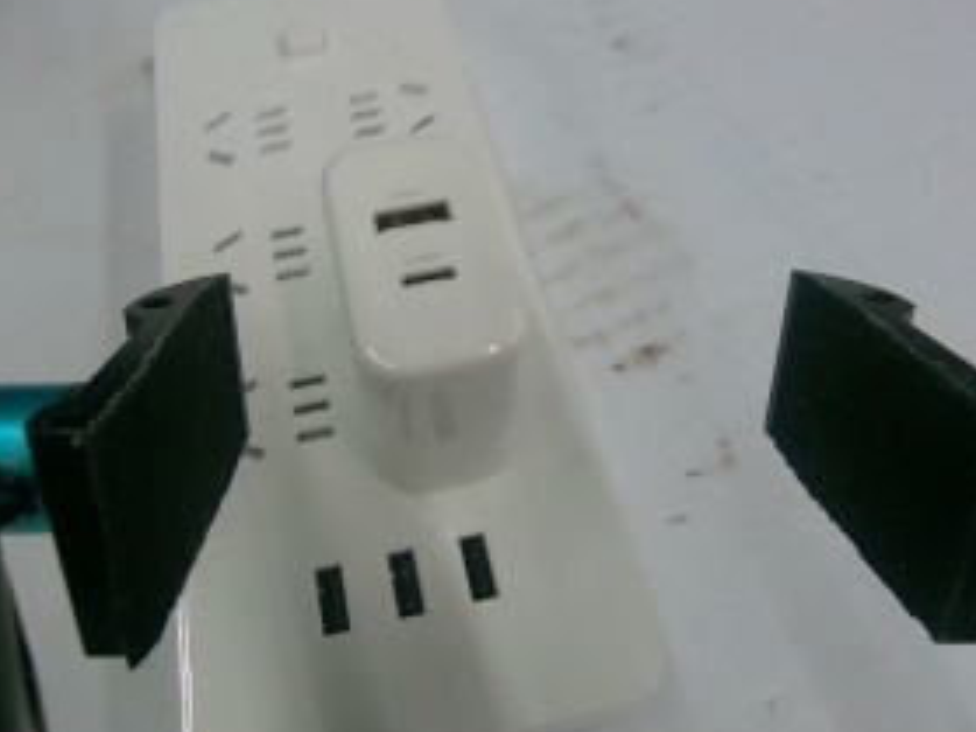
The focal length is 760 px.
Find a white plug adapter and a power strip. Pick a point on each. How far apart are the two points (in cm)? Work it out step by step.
White plug adapter: at (414, 197), depth ≈ 12.6 cm
Power strip: at (418, 628), depth ≈ 13.9 cm
Difference in the image plane ≈ 7.6 cm
Depth difference = 13.9 - 12.6 = 1.3 cm
Distance = √(difference in the image plane² + depth difference²) = √(7.6² + 1.3²) = 7.7 cm
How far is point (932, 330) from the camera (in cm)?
20.4
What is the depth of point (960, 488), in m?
0.076
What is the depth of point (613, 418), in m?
0.192
